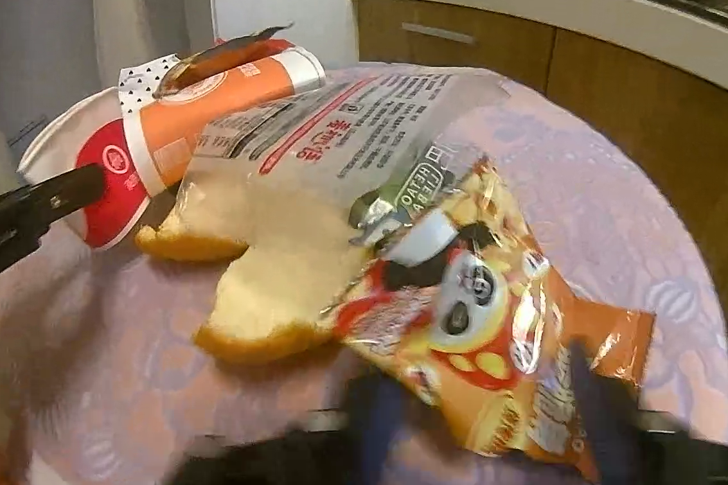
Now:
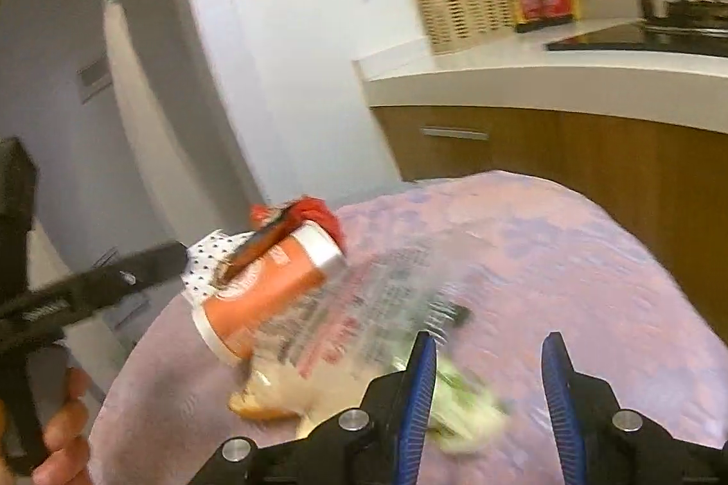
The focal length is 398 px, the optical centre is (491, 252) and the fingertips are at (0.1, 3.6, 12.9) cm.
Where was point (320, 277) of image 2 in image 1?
[294, 92]
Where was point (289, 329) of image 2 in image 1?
[252, 124]
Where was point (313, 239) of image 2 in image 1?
[294, 60]
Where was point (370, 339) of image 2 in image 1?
[363, 141]
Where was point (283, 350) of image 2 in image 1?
[239, 144]
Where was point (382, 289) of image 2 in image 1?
[380, 100]
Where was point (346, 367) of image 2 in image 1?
[327, 164]
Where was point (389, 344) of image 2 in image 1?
[388, 148]
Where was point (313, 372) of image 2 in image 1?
[280, 167]
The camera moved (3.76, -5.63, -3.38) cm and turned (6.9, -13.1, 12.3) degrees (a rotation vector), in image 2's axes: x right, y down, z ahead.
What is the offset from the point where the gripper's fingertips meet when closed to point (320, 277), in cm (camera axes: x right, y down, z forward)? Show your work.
Match in image 1: (294, 92)
Lens distortion: too large to triangulate
Depth ≈ 24.4 cm
Right of the camera ≈ -11.2 cm
Down from the camera ≈ 1.6 cm
From the fingertips = (right, down, depth) - fingertips = (-11.2, 1.6, 24.4) - (0.1, 3.6, 12.9) = (-11.3, -2.0, 11.5) cm
Is that point where the fingertips would close? no
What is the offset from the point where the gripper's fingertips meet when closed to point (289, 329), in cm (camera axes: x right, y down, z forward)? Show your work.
Match in image 1: (252, 124)
Lens distortion: too large to triangulate
Depth ≈ 18.7 cm
Right of the camera ≈ -10.6 cm
Down from the camera ≈ 4.1 cm
From the fingertips = (right, down, depth) - fingertips = (-10.6, 4.1, 18.7) - (0.1, 3.6, 12.9) = (-10.7, 0.5, 5.8) cm
Is that point where the fingertips would close? no
